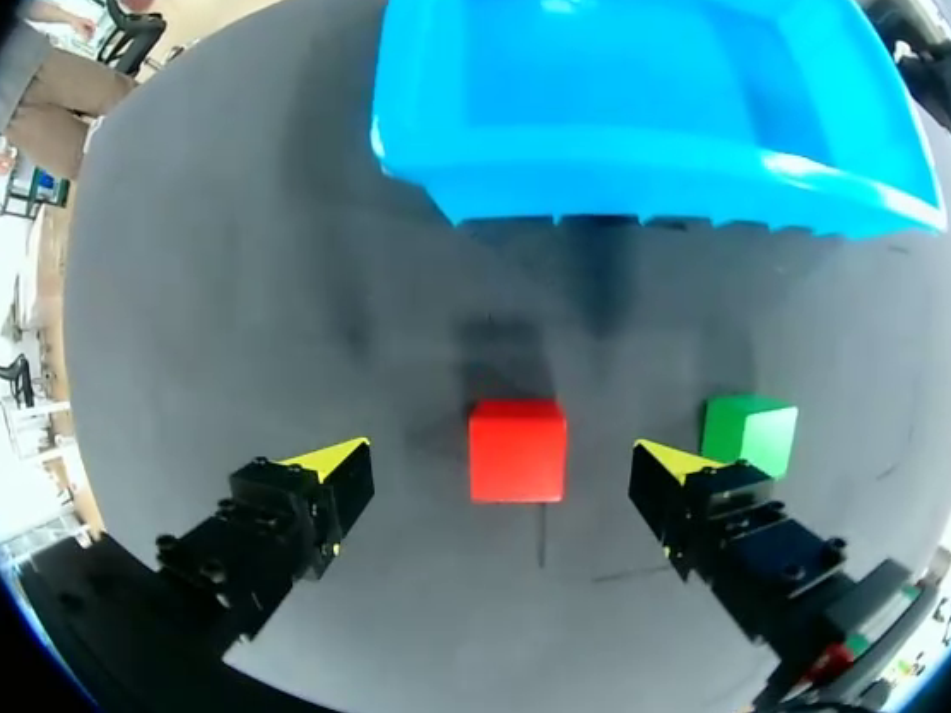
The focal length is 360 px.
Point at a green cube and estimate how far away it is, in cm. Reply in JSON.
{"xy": [750, 430], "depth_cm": 10.0}
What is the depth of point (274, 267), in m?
0.137
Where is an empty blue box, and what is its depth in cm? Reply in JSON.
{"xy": [621, 67], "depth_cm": 12.7}
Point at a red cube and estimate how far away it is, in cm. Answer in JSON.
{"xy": [517, 448], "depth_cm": 10.4}
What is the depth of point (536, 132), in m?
0.061
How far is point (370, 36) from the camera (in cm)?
13.8
